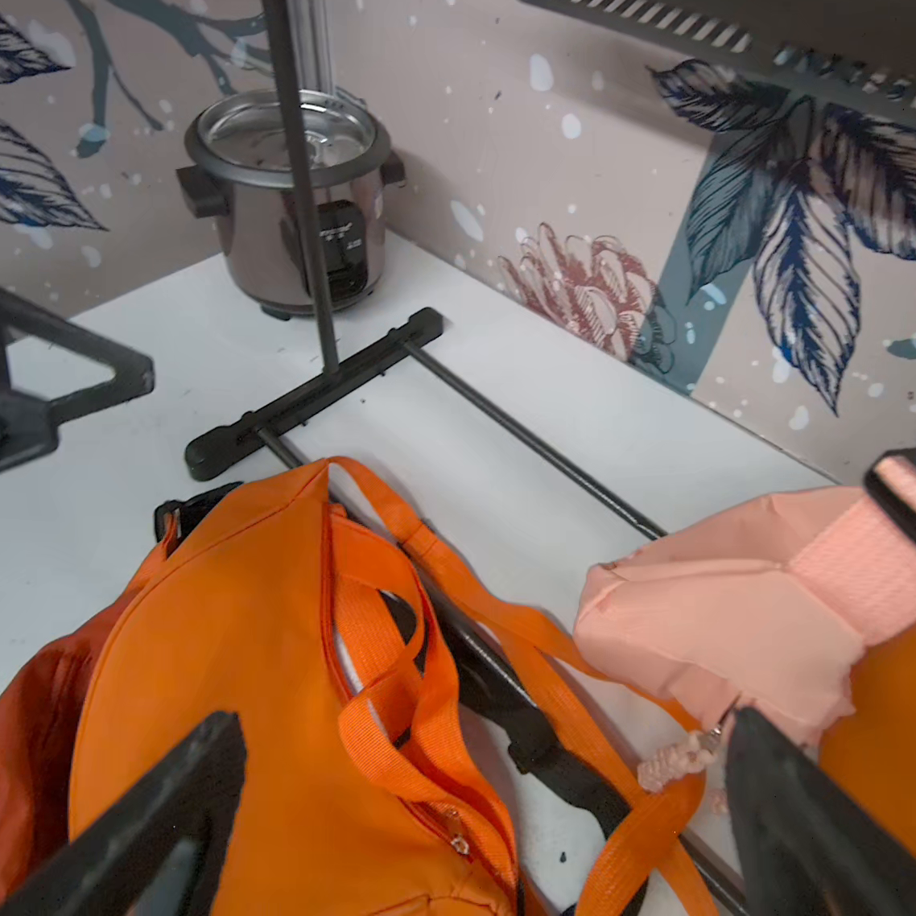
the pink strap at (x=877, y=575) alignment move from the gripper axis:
6.3 in to the right, then 2.5 in down
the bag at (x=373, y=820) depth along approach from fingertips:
5.2 in
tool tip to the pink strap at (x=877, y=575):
8.1 in
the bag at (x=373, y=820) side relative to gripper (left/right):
left
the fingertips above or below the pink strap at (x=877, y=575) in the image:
below
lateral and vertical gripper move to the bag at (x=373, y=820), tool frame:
2.7 in to the left, then 10.1 in down
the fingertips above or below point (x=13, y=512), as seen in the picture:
below
